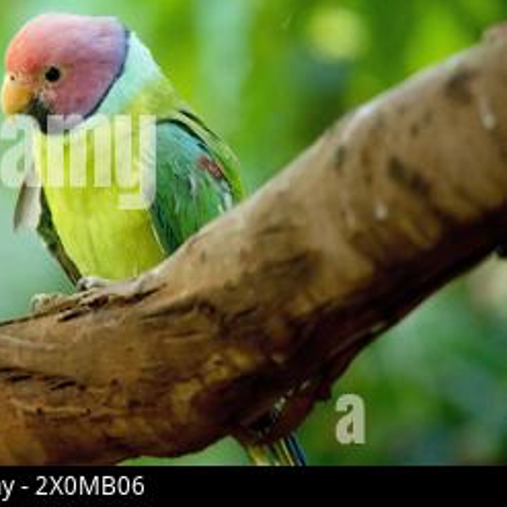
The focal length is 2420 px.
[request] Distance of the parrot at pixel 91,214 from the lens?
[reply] about 107.8 cm
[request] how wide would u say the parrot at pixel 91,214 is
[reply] about 8.8 cm
